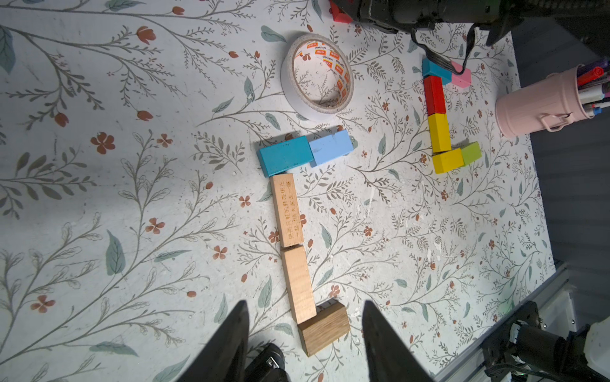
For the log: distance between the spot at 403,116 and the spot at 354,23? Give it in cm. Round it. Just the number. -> 15
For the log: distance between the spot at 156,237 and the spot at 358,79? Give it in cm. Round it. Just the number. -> 31
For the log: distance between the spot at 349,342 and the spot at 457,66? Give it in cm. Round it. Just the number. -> 49
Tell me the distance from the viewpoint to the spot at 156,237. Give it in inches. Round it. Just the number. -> 8
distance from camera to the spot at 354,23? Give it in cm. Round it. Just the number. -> 31
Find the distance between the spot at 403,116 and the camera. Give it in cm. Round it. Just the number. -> 34
